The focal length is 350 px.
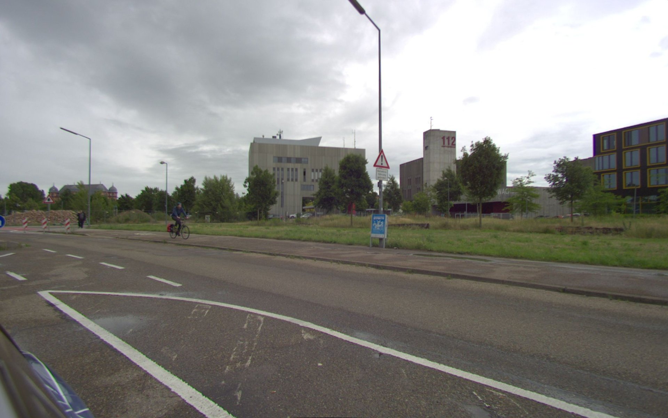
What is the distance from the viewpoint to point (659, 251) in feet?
33.7

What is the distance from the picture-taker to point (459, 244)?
13626 mm

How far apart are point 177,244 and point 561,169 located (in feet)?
114

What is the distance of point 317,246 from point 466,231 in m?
13.9

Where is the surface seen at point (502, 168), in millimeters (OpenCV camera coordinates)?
(12485, -2771, 24876)

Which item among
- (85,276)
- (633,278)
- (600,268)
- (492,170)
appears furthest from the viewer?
(492,170)

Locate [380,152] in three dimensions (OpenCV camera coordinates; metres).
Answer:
(2.00, -2.06, 13.39)

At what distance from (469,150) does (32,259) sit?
1016 inches

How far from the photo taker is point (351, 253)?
11553mm

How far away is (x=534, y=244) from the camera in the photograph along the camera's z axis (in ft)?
43.4

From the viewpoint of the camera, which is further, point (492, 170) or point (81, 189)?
point (81, 189)

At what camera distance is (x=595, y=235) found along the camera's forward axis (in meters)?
18.6

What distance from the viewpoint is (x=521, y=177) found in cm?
5537

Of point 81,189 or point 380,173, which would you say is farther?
point 81,189

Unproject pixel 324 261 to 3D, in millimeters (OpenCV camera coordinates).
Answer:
(-136, 1527, 10098)

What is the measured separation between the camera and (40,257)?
12405 millimetres

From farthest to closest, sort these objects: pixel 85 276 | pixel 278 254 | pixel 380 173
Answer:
pixel 380 173 → pixel 278 254 → pixel 85 276

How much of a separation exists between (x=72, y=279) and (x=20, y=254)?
8.59 metres

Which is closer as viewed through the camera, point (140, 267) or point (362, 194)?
point (140, 267)

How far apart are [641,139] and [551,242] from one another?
60.9 m

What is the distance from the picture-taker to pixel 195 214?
6398 cm

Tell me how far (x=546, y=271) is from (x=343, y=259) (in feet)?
16.2

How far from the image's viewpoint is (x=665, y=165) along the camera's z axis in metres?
53.6
